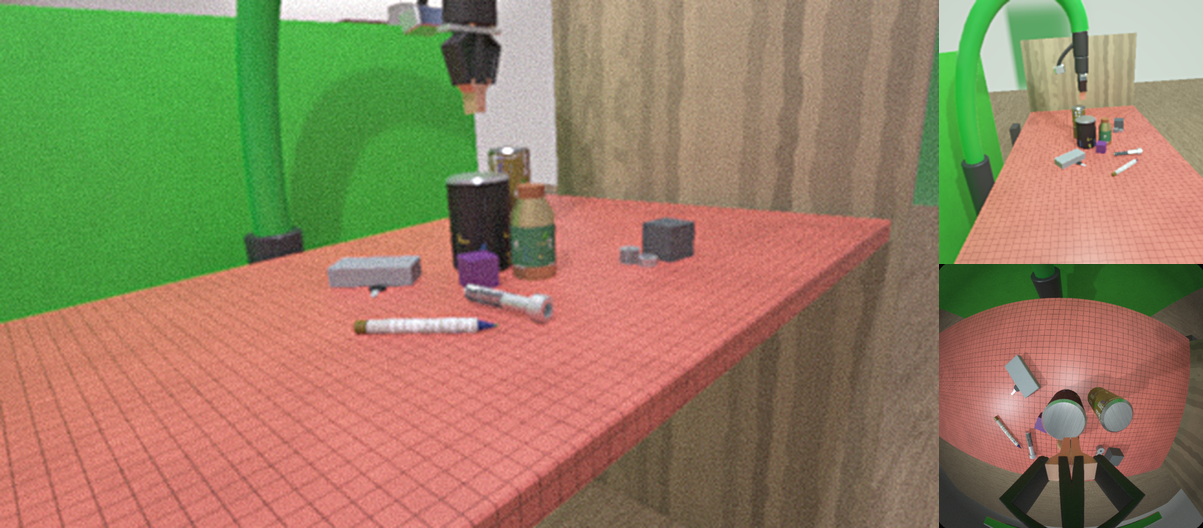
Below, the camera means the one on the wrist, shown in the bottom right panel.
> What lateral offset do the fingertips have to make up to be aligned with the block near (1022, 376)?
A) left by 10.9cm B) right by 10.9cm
A) left by 10.9cm
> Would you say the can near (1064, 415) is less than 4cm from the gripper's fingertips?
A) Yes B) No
B) No
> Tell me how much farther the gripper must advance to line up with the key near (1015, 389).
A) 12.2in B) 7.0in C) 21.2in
B) 7.0in
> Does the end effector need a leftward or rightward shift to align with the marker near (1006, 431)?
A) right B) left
B) left
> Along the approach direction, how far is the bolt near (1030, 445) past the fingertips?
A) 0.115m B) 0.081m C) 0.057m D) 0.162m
D) 0.162m
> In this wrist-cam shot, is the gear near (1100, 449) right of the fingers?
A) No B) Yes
B) Yes
